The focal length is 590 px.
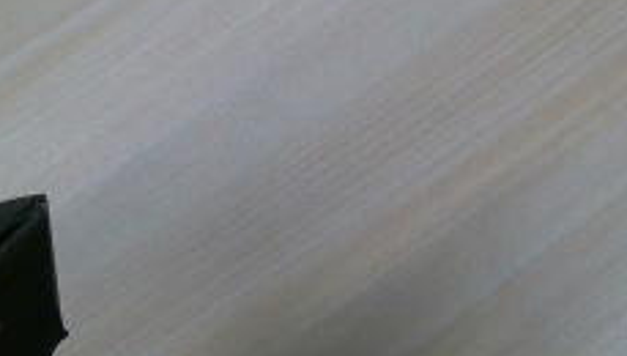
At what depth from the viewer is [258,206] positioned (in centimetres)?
14.4

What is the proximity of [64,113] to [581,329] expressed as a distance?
13.6 cm

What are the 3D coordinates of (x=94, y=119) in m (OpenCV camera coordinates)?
(-0.056, -0.015, 0.150)

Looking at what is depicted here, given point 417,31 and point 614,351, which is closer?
point 614,351

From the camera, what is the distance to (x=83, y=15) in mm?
158

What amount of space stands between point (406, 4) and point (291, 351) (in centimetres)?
9.3

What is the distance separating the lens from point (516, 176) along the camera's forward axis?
0.146 meters

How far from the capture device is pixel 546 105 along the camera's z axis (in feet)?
0.495

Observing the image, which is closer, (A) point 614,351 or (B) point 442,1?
(A) point 614,351

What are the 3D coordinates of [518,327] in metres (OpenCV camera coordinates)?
(0.047, 0.034, 0.137)

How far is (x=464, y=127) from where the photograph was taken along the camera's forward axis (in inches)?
5.88

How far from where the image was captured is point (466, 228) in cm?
14.3

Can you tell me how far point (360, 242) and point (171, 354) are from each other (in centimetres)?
5.1

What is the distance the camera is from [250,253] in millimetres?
141

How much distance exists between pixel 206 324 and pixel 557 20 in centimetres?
11.7

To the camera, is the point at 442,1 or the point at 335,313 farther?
the point at 442,1

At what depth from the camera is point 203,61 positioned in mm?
154

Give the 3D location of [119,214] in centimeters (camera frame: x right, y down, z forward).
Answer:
(-4.8, 0.9, 14.4)

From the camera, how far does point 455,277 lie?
0.140 metres

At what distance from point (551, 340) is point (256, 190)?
0.252 feet

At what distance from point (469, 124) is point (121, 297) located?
9.5cm
